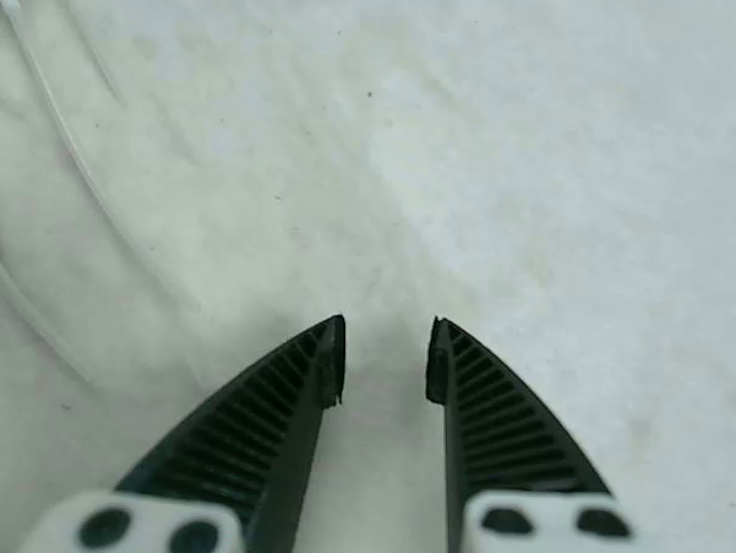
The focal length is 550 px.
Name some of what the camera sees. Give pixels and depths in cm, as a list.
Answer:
- bench (567, 130): 14.9 cm

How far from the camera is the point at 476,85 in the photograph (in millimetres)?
152

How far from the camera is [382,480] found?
0.466 feet

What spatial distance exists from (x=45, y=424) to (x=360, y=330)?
0.088 metres

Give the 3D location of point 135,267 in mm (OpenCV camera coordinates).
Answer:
(-64, -2, 153)

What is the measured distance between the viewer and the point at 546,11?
5.99 inches

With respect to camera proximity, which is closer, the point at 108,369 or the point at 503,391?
the point at 503,391

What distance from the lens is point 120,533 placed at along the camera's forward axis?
0.072 m

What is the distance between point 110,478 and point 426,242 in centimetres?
10.4

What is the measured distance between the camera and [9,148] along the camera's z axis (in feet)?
0.520

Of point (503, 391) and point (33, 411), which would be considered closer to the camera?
point (503, 391)

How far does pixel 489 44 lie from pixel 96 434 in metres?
0.150

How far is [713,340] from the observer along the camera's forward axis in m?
0.140

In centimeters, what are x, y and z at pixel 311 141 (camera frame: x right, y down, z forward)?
(-1.6, -3.7, 15.3)

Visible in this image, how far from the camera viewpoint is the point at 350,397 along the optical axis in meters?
0.145

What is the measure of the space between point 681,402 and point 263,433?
0.347 feet

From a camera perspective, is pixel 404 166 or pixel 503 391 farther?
pixel 404 166

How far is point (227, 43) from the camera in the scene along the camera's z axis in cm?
15.7
